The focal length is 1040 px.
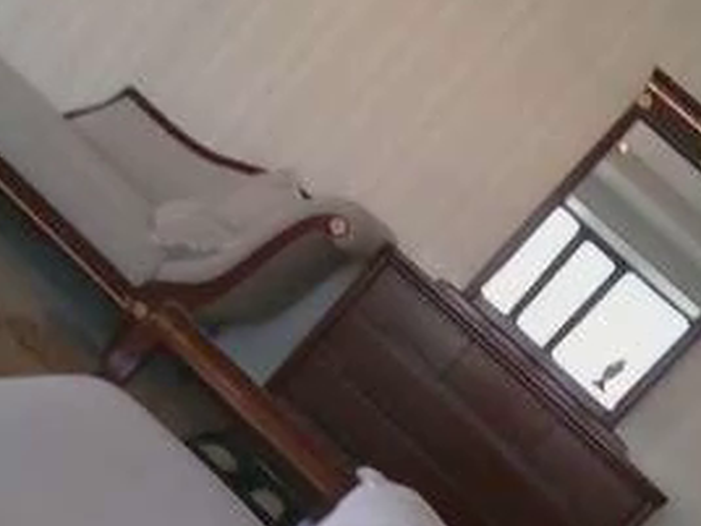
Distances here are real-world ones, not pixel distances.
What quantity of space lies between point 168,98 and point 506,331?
4.866ft

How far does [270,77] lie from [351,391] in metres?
1.25

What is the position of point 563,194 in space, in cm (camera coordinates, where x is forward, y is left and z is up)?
(355.2, -72.0, 22.1)

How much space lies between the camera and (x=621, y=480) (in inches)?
118.98

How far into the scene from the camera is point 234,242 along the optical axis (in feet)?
10.27

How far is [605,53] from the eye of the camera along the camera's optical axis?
3.60m

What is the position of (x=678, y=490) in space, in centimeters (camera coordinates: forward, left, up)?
(342.7, -111.9, -77.3)

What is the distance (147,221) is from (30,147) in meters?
0.41

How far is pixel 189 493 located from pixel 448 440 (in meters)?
1.71

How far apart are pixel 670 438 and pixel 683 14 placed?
1.41 metres

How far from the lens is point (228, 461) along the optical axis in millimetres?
3155

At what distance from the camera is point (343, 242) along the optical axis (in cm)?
296.8

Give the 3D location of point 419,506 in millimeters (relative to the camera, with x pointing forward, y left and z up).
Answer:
(1694, -117, -408)

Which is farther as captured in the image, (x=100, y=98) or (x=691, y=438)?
(x=100, y=98)

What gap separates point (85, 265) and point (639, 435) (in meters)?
1.90

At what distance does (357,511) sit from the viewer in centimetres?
151.9

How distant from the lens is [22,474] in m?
1.19

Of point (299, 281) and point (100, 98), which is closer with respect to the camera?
point (299, 281)

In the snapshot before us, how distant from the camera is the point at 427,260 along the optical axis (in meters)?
3.65

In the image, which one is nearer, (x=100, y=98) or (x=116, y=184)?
(x=116, y=184)

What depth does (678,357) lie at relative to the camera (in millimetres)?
3443
